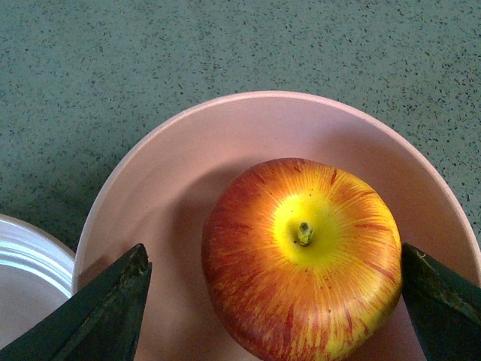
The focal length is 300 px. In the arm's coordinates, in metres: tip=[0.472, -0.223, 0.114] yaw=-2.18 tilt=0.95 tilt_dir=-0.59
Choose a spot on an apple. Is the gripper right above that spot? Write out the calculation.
Apple: pixel (301, 242)
Spot straight below the gripper: (266, 247)
Gap right in the picture ≈ 0.010 m
Gap up in the picture ≈ 0.000 m
Picture right, in the arm's axes = (cos(yaw), sin(yaw)) = (cos(-2.18), sin(-2.18)) = (-0.572, -0.820)
Picture up, in the arm's axes = (-sin(yaw), cos(yaw)) = (0.820, -0.572)
Move = gap right · picture right + gap up · picture up = 0.010 · (-0.572, -0.820) + 0.000 · (0.820, -0.572) = (-0.006, -0.008) m
Goal = tip + move = (0.472, -0.223) + (-0.006, -0.008) = (0.466, -0.231) m
Length of the move = √((-0.006)² + (-0.008)²) = 0.010 m
Lined up (within 0.02 m)? 0.010 < 0.02, so yes
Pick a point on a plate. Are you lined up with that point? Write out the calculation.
Plate: pixel (154, 202)
Spot straight below the gripper: (266, 247)
Gap right in the picture ≈ -0.046 m
Gap up in the picture ≈ 0.022 m
Picture right, in the arm's axes = (cos(yaw), sin(yaw)) = (cos(-2.18), sin(-2.18)) = (-0.572, -0.820)
Picture up, in the arm's axes = (-sin(yaw), cos(yaw)) = (0.820, -0.572)
Move = gap right · picture right + gap up · picture up = -0.046 · (-0.572, -0.820) + 0.022 · (0.820, -0.572) = (0.044, 0.025) m
Goal = tip + move = (0.472, -0.223) + (0.044, 0.025) = (0.516, -0.198) m
Length of the move = √(0.044² + 0.025²) = 0.051 m
Lined up (within 0.02 m)? 0.051 ≥ 0.02, so no
